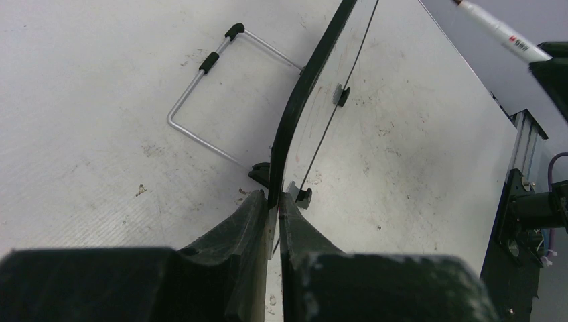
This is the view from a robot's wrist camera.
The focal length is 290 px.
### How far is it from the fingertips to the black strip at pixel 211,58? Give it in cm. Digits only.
22.9

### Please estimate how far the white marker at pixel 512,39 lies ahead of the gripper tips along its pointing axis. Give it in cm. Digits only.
10.4

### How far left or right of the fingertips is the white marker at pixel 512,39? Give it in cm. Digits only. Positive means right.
+15.6

